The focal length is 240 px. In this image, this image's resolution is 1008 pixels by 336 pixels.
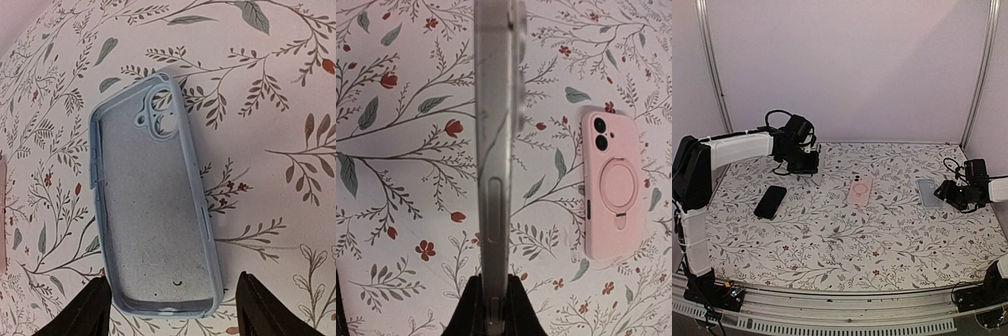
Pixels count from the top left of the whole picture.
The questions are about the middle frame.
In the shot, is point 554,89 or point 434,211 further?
point 554,89

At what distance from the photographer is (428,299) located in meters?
0.178

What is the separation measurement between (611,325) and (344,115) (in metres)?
0.361

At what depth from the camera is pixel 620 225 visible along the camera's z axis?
22.1 centimetres

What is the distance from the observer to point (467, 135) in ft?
0.655

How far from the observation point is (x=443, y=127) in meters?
0.195

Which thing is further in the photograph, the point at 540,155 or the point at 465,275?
the point at 540,155

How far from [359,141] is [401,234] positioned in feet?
0.281

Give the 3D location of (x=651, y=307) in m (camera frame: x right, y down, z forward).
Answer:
(0.204, 0.190, 0.245)

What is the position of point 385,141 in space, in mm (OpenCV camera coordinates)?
(-98, -22, 181)

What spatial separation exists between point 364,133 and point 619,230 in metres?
0.256

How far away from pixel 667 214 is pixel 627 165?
0.363 feet

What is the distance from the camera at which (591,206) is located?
216 millimetres

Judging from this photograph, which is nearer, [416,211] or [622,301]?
[416,211]

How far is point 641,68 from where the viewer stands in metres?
0.271

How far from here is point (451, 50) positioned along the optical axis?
0.202 metres

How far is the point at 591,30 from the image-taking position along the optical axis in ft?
0.827
